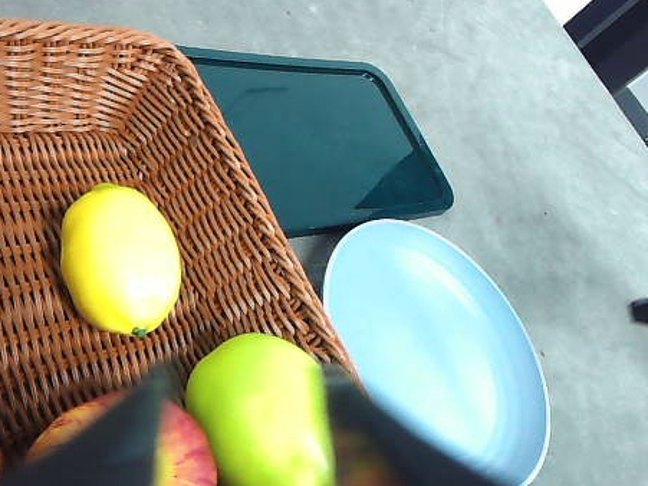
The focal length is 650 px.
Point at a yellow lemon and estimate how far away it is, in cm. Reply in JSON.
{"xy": [119, 259], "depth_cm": 29.9}
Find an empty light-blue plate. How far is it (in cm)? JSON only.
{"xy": [437, 348], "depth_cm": 47.6}
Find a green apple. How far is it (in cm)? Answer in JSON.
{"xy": [265, 426], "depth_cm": 27.5}
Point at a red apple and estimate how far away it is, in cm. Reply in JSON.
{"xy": [178, 478], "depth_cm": 24.4}
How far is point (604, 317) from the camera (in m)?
0.621
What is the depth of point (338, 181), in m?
0.508
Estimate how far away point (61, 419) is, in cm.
24.4
